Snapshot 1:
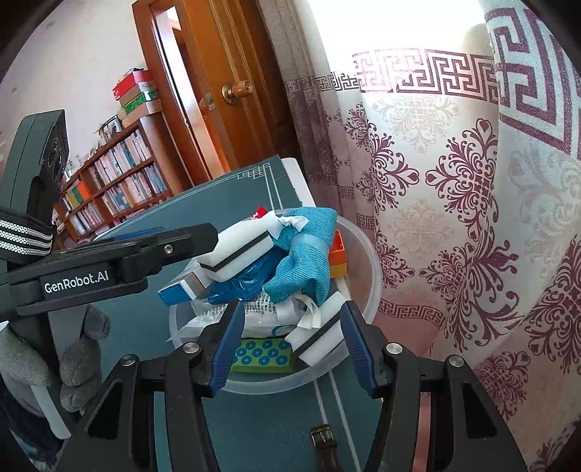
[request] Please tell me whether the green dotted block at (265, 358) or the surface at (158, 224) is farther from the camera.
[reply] the surface at (158, 224)
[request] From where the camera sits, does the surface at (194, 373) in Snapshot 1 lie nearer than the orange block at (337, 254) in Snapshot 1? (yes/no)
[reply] yes
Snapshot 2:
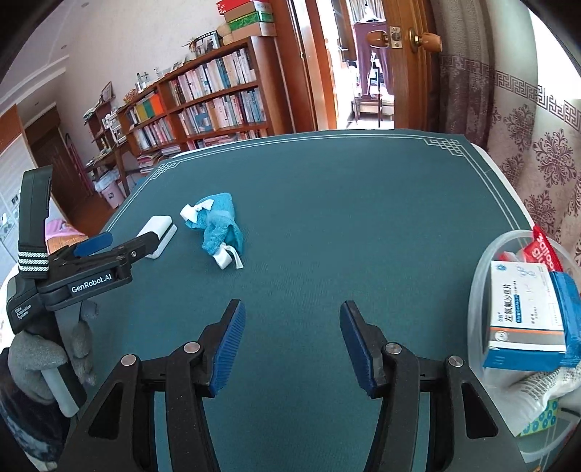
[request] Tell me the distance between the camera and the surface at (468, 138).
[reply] 20.2 inches
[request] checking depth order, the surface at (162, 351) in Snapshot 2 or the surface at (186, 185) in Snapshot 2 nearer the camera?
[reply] the surface at (162, 351) in Snapshot 2
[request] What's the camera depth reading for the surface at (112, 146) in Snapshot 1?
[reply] 40.9 inches
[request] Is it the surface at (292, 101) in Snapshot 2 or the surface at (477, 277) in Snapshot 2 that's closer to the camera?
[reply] the surface at (477, 277) in Snapshot 2
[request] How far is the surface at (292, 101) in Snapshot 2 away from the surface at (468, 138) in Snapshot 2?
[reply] 38.8 inches
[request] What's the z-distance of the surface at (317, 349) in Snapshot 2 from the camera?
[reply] 6.3 inches
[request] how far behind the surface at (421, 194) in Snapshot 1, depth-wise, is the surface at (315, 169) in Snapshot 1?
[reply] 25.5 inches
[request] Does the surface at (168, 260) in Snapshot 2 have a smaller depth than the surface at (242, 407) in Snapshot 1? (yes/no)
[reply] no
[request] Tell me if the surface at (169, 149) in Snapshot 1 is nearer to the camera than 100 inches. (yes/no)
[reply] yes
